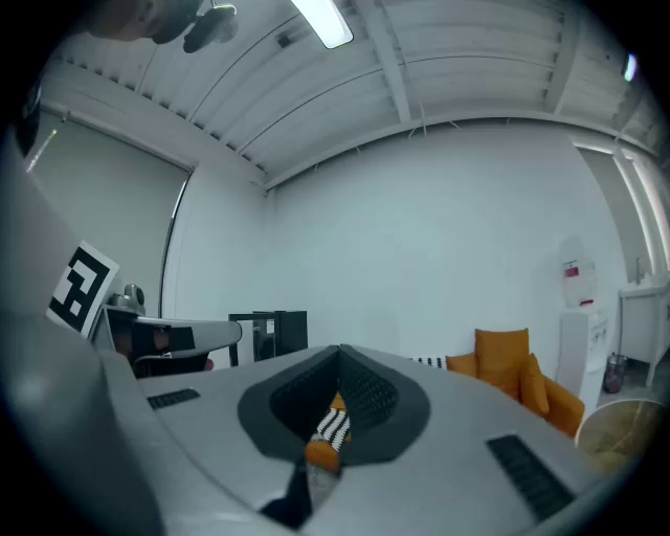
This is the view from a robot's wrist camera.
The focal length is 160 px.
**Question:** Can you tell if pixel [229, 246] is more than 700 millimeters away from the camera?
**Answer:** Yes

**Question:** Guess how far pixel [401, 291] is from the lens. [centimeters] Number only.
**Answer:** 110.9

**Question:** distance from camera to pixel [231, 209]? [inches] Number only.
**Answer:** 61.2

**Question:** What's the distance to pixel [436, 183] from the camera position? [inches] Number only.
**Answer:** 43.5

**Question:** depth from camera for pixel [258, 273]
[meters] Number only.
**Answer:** 1.798

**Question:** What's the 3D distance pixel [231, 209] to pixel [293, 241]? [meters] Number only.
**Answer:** 0.818

